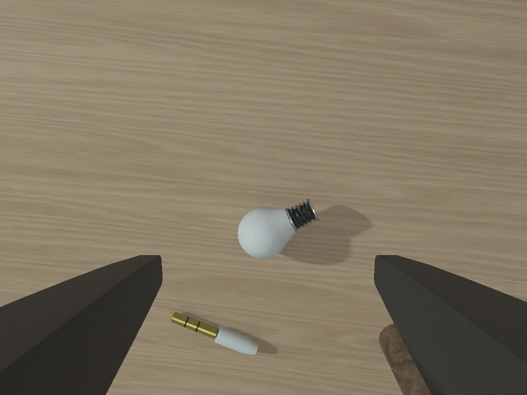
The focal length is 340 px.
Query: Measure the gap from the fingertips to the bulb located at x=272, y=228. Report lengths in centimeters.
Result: 5.5cm away.
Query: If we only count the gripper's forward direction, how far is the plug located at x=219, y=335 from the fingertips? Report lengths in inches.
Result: Approximately 2.8in.
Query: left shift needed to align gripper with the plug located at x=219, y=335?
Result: Yes.
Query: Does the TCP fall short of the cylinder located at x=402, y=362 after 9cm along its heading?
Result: No.
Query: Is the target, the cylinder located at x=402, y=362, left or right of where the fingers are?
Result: Should be right.
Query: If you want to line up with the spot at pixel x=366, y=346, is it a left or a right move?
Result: From what I can see, right.
